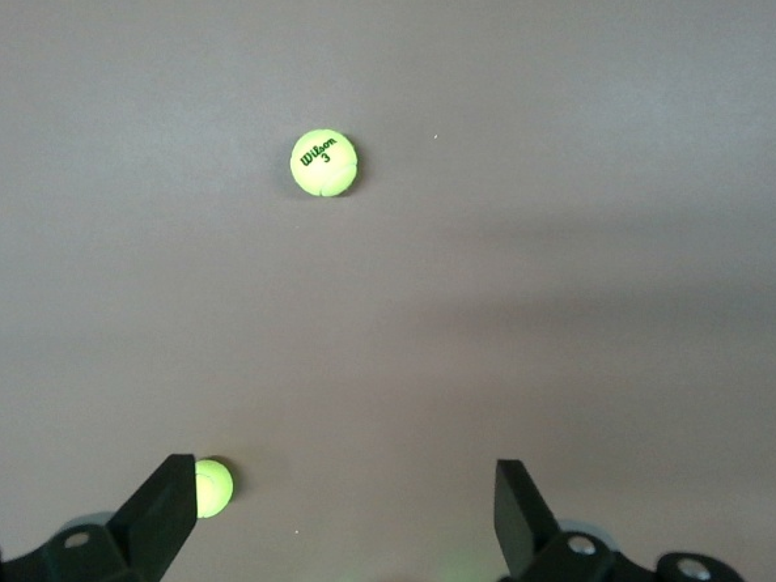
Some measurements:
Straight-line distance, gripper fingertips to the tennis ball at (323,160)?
392mm

